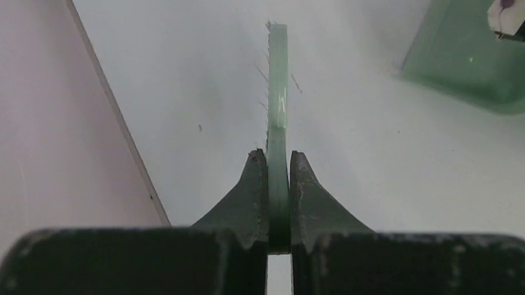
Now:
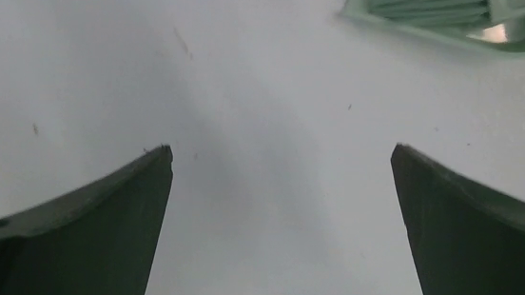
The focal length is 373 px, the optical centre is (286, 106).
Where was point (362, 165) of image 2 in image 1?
[404, 166]
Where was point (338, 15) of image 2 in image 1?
[396, 76]
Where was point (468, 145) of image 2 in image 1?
[472, 160]
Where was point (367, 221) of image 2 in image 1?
[404, 201]
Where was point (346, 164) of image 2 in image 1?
[393, 164]
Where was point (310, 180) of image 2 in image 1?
[370, 172]
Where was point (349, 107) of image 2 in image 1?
[398, 129]
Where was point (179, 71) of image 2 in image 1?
[292, 97]
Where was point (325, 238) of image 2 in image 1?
[376, 209]
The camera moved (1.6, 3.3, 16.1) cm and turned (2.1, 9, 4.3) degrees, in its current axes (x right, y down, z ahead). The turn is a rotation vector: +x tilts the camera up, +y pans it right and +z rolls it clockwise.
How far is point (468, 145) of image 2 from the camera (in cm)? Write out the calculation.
Match in image 1: (472, 160)
Lens distortion: small
With the camera's turn undone = (472, 160) rotated by (-2.1, -9, -4.3) degrees = (408, 159)
Shift in x = 408 − 468 = -60 px
Pixels from centre = 408 − 286 = 122 px
Depth = (focal length × move right − pixels from centre × move ahead) ÷ shift = (373 × 1.6 − 122 × 16.1) ÷ (-60) = (596.8 − 1964.2) ÷ (-60) = -1367.4 ÷ (-60) = 22.8 cm
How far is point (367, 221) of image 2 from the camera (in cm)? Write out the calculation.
Match in image 1: (404, 201)
Lens distortion: small
With the camera's turn undone = (404, 201) rotated by (-2.1, -9, -4.3) degrees = (350, 205)
Shift in x = 350 − 367 = -17 px
Pixels from centre = 350 − 286 = 64 px
Depth = (focal length × move right − pixels from centre × move ahead) ÷ shift = (373 × 1.6 − 64 × 16.1) ÷ (-17) = (596.8 − 1030.4) ÷ (-17) = -433.6 ÷ (-17) = 25.5 cm
